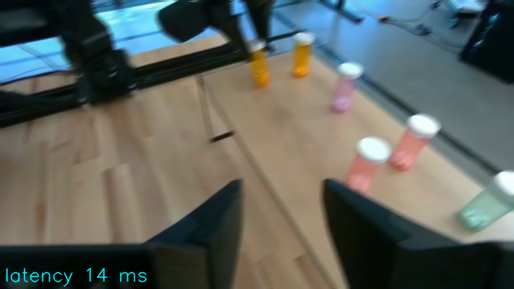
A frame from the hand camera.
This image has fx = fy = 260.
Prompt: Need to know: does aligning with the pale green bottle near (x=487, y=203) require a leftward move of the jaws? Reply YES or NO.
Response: NO.

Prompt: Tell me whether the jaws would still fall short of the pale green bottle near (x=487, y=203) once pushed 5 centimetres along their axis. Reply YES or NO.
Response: YES.

